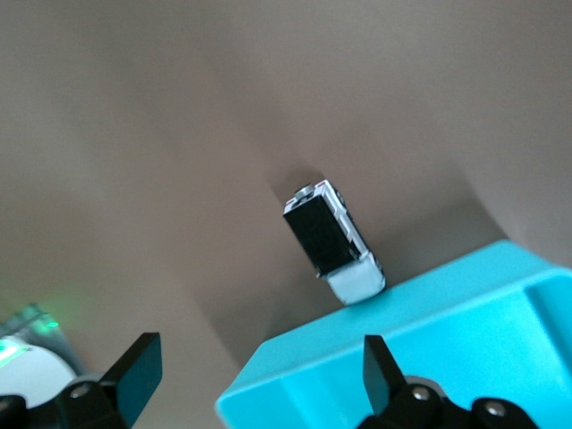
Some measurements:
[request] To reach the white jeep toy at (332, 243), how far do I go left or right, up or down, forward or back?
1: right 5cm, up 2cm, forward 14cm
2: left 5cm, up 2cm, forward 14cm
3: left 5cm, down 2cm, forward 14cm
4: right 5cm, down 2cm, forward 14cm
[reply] 1: right 5cm, up 2cm, forward 14cm
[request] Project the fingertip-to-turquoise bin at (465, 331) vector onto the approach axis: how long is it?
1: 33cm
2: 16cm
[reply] 2: 16cm
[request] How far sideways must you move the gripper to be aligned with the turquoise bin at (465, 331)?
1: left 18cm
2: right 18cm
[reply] 2: right 18cm
